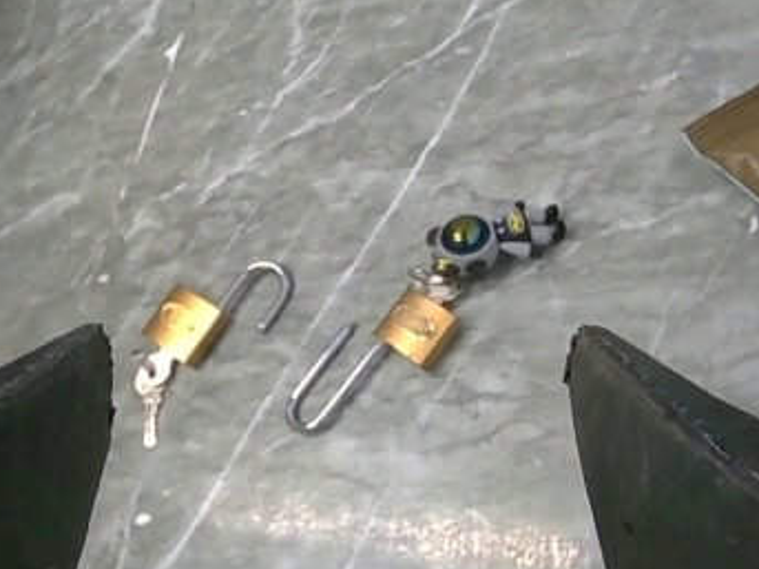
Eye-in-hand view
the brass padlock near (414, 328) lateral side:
right
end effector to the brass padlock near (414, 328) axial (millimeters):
125
